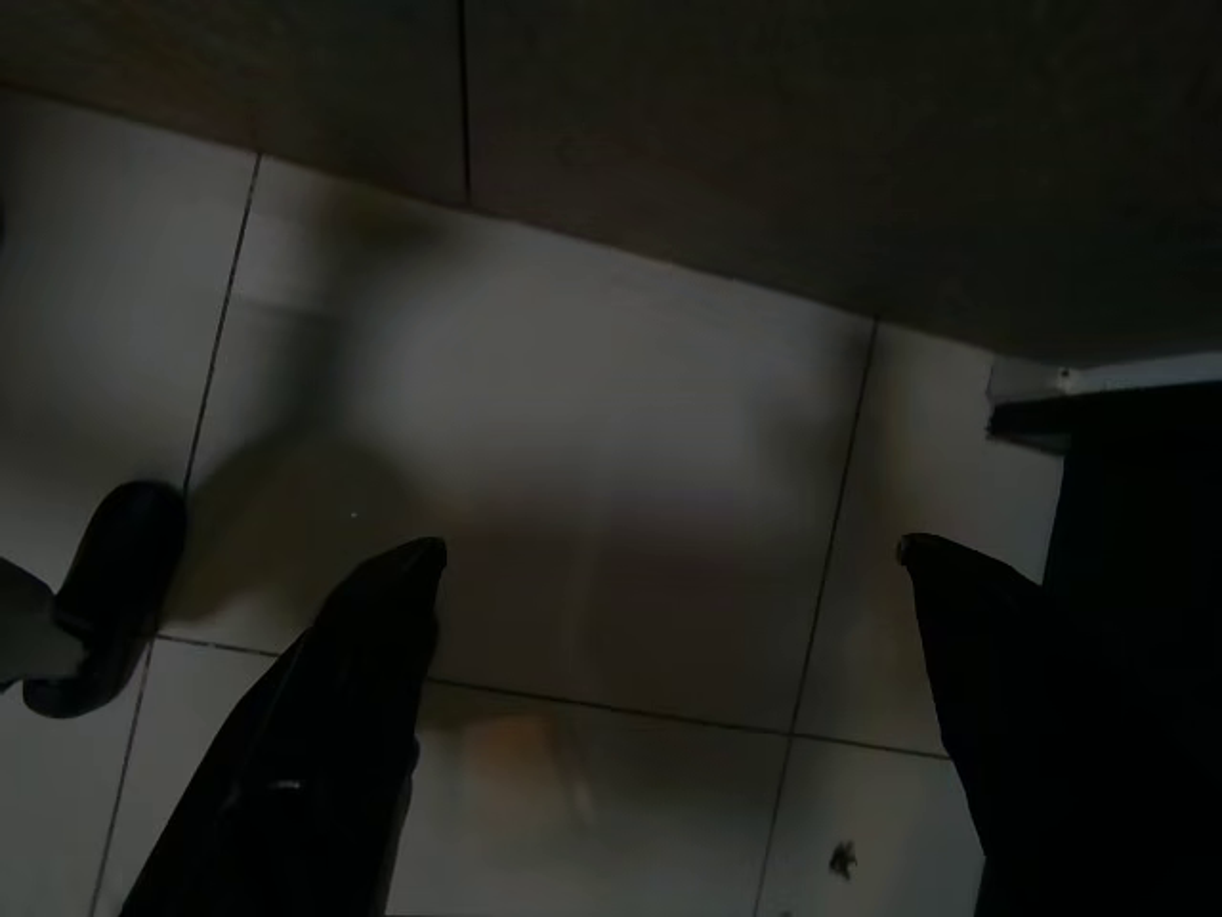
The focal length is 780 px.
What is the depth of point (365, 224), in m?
0.633
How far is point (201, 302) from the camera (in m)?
0.610
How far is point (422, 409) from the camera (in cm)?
64.1
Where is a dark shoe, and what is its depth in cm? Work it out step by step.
Location: (98, 595)
Edge pixels: (67, 715), (152, 483)
Size in pixels = √((152 - 67)² + (715 - 483)²) = 247 px
Physical size ≈ 17.9 cm
Distance = focal length · physical size / size in pixels = 780 · 17.9 / 247 = 56.5 cm
